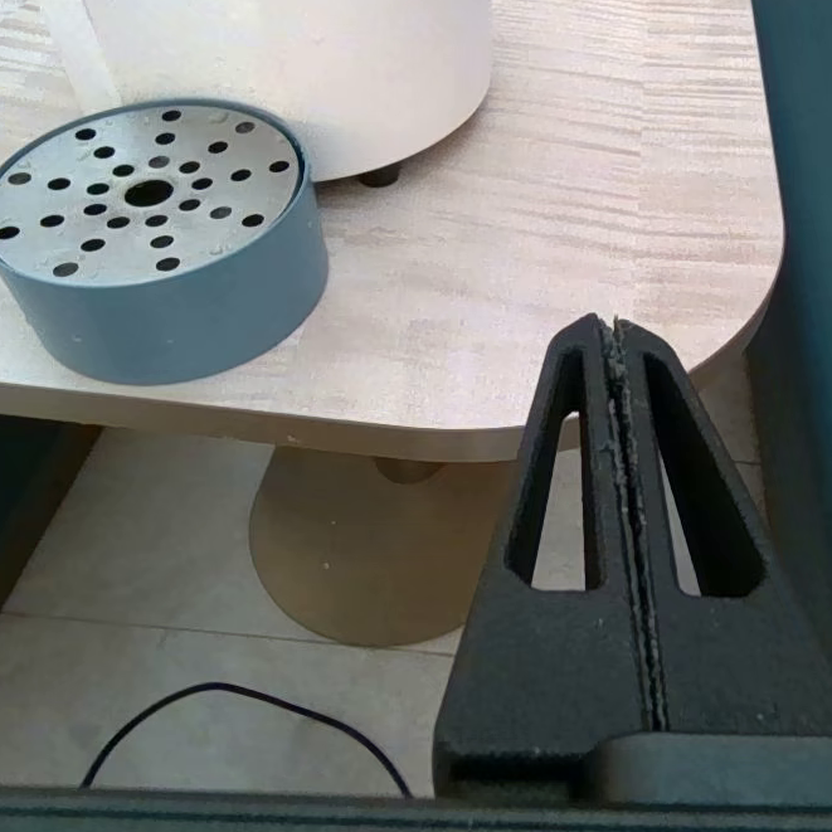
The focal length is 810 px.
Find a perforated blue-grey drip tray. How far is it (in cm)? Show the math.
Position in the image: (145, 213)
Edges: (3, 275), (316, 210)
Apparent size = sqrt((316 - 3)**2 + (275 - 210)**2) = 320 px
Actual size ~ 10.9 cm
Depth = focal length * actual size / apparent size = 810 * 10.9 / 320 = 27.6 cm
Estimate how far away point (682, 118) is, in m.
0.437
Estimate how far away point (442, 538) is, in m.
1.077
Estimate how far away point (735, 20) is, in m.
0.515
